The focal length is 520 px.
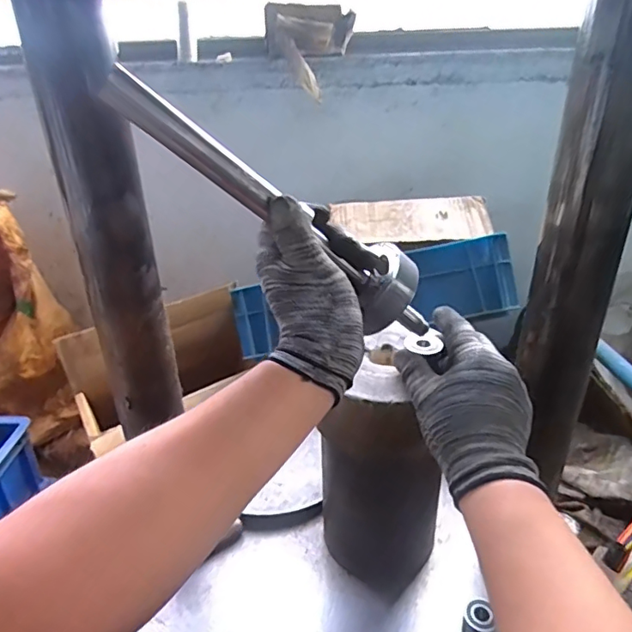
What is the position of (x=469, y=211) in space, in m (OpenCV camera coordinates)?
(0.245, -0.167, 0.835)

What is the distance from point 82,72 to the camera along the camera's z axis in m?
0.381

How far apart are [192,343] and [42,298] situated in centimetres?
32.6

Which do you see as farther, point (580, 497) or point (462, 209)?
point (462, 209)

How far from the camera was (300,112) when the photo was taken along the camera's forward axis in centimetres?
95.8

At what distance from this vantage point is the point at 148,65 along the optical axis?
0.937 metres

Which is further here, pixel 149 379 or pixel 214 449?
pixel 149 379

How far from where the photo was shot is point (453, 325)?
45.1cm

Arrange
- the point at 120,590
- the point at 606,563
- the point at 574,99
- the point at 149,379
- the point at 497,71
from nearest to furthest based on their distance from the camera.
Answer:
the point at 120,590 < the point at 574,99 < the point at 149,379 < the point at 606,563 < the point at 497,71

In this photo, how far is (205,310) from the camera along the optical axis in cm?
94.0

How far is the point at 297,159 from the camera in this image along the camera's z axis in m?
0.986

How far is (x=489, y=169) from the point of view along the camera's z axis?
97.8 centimetres

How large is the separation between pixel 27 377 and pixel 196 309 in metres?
0.395

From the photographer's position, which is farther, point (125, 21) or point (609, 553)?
point (125, 21)

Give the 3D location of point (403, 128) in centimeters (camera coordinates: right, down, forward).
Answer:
(16.4, -35.3, 98.3)

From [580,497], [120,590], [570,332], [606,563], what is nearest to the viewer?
[120,590]

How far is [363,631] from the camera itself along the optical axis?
0.534 m

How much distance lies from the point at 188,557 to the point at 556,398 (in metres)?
0.359

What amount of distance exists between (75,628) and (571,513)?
2.205 ft

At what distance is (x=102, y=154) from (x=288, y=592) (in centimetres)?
47.9

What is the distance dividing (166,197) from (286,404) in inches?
30.81

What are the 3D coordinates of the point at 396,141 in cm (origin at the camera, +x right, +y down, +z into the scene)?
(15.2, -33.2, 99.2)

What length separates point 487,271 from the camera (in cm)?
77.7
